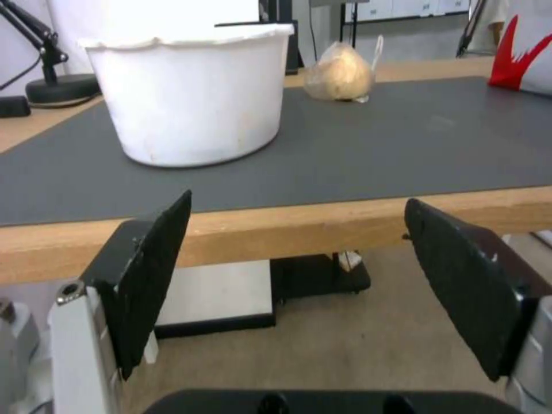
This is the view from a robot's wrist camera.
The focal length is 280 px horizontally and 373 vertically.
[request] does the camera sit more than 60 centimeters from the bowl near column 190, row 98
a. Yes b. No
[reply] b.
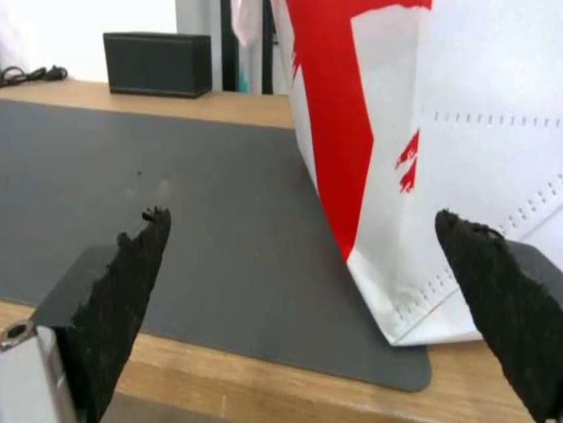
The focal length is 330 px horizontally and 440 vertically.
[request] does the camera sit more than 48 centimeters from the dark mat near column 157, row 180
a. Yes b. No
[reply] b.
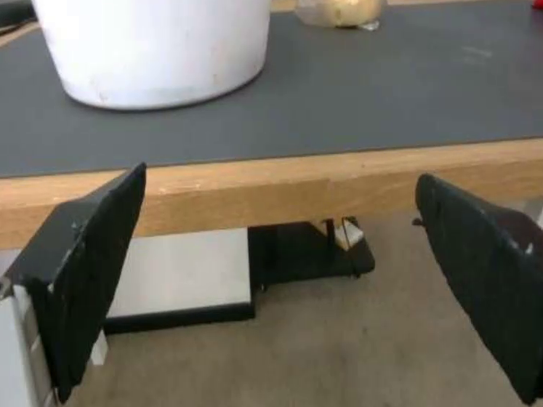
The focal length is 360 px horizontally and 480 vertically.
[request] does the camera sit more than 200 centimeters from the spot at column 461, row 404
a. No b. Yes
[reply] a.
